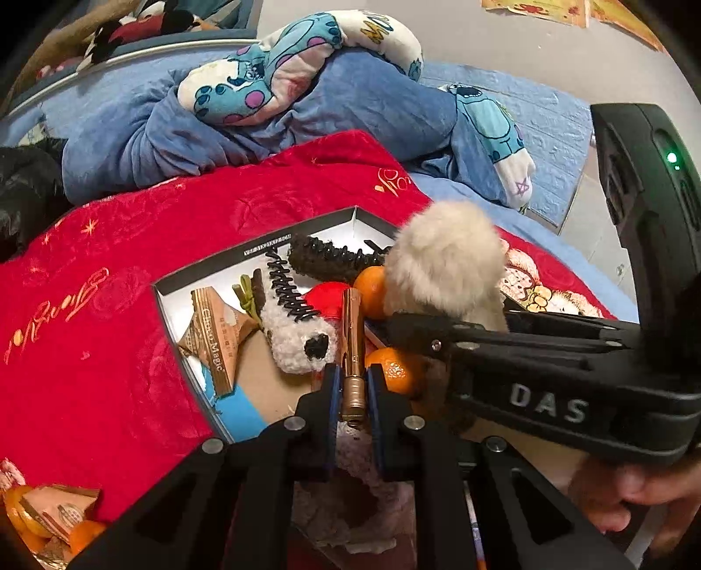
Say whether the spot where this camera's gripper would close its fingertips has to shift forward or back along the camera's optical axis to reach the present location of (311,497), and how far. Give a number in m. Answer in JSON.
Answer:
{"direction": "back", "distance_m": 0.036}

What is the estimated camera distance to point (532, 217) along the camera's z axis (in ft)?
2.048

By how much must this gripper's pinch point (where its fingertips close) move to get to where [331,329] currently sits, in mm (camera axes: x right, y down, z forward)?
(-10, -21, 2)

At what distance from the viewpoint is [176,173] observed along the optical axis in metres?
0.382

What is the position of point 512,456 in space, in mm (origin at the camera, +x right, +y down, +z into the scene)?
(45, 44, 56)

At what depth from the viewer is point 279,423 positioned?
7.6 cm

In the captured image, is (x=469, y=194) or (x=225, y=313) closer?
(x=225, y=313)

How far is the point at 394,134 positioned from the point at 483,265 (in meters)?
0.459

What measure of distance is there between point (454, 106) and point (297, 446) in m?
0.698

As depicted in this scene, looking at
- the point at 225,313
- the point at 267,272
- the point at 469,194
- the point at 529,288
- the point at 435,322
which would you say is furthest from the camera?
the point at 469,194

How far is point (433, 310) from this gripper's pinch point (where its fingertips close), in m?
0.050

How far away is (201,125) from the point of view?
368 millimetres

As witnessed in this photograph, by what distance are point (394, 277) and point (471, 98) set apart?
0.638 m

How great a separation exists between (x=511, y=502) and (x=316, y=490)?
0.278 ft

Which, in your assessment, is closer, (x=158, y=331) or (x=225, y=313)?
(x=225, y=313)

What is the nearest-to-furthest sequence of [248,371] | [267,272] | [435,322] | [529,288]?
1. [435,322]
2. [248,371]
3. [267,272]
4. [529,288]

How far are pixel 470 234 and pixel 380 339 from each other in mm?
83

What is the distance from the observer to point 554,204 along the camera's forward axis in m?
0.552

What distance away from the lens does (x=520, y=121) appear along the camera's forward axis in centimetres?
52.4

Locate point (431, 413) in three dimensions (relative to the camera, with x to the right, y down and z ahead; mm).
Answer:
(42, 58, 126)

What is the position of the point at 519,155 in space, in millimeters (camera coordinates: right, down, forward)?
(362, -314, 433)

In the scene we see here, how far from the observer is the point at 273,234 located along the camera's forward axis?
21.7 cm

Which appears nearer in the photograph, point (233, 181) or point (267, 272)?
point (267, 272)

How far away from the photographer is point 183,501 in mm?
44

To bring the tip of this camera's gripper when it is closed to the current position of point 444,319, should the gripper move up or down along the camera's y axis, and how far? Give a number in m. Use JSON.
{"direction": "up", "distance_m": 0.027}

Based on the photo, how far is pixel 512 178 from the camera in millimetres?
460

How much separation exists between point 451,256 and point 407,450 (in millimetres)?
82
